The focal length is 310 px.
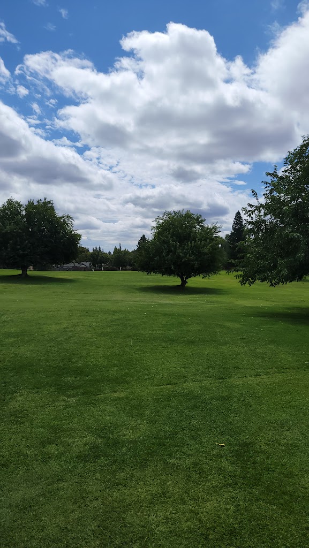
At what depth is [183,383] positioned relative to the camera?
265 inches

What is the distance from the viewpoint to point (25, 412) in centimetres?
544

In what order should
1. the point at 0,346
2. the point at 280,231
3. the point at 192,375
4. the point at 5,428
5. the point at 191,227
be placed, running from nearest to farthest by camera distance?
the point at 5,428 → the point at 192,375 → the point at 0,346 → the point at 280,231 → the point at 191,227

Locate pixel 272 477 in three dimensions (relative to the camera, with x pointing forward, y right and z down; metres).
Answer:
(3.82, 1.45, 2.49)

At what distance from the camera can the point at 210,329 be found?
11359 millimetres

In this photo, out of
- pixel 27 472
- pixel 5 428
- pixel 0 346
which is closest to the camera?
pixel 27 472

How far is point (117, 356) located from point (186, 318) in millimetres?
5411

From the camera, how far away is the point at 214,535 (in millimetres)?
3035

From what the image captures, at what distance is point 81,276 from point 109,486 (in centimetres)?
5440

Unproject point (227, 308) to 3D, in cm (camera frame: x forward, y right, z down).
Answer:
(1838, 432, 203)

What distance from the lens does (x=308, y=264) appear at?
15.3 m

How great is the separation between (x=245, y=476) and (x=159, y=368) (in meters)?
3.79

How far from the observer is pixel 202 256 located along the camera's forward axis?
34906 millimetres

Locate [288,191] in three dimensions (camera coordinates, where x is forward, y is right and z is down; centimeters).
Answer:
(1538, 662, -405)

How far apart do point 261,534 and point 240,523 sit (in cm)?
21

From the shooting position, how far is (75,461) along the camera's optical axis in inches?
162

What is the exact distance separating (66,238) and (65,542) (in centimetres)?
4378

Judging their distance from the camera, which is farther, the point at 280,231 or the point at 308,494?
the point at 280,231

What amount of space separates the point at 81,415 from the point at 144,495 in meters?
2.19

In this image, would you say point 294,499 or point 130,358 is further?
point 130,358

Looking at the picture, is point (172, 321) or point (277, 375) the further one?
point (172, 321)

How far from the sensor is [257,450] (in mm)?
4387

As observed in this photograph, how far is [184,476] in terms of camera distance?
3.84 metres
